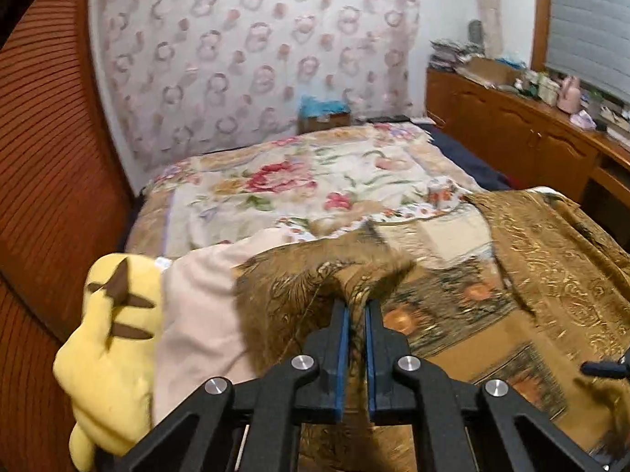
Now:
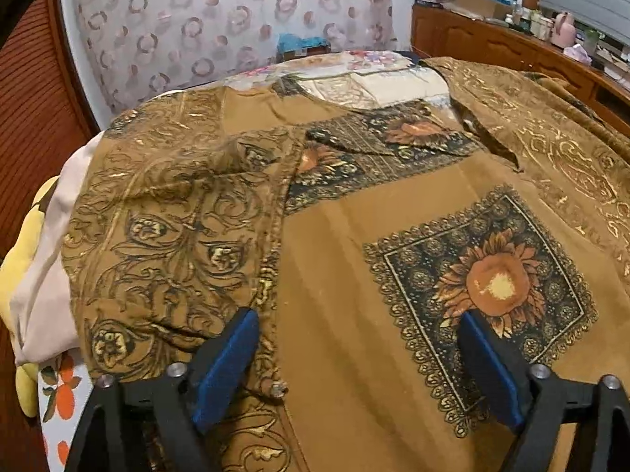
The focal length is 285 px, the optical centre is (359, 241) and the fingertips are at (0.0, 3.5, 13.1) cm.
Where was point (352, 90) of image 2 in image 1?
[422, 243]
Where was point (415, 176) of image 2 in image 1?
[476, 334]
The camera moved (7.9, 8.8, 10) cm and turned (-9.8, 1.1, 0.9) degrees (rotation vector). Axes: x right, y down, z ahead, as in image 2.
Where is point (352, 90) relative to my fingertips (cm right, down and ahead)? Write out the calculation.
Match in image 1: (422, 243)
Lens distortion: too large to triangulate
Depth by eye ≈ 24.8 cm
Right of the camera ≈ -0.6 cm
Down from the camera ≈ -14.6 cm
From the fingertips = (right, down, depth) − fingertips = (-0.6, -14.6, 24.8) − (0.0, 3.5, 13.1) = (-0.6, -18.1, 11.7) cm
Would the fingertips close on that exact spot? no
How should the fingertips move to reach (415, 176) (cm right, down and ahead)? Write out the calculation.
Match in image 1: (476, 334)
Lens distortion: too large to triangulate
Depth by eye ≈ 17.1 cm
Right of the camera ≈ 3.5 cm
Down from the camera ≈ -4.0 cm
From the fingertips = (right, down, depth) − fingertips = (3.5, -4.0, 17.1) − (0.0, 3.5, 13.1) = (3.5, -7.5, 4.0) cm
Would the fingertips close on that exact spot? no
